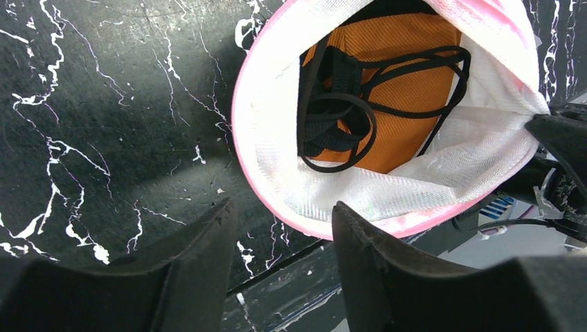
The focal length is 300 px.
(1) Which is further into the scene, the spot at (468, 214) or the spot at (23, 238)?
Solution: The spot at (468, 214).
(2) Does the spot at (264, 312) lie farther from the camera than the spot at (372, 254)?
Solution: Yes.
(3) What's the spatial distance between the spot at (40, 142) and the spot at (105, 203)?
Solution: About 5.4 centimeters.
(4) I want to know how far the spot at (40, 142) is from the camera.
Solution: About 18.5 centimeters.
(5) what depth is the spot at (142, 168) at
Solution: About 21.5 centimeters.
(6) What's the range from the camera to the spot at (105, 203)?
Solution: About 21.1 centimeters.
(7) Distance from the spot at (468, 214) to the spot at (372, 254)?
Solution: About 40.1 centimeters.
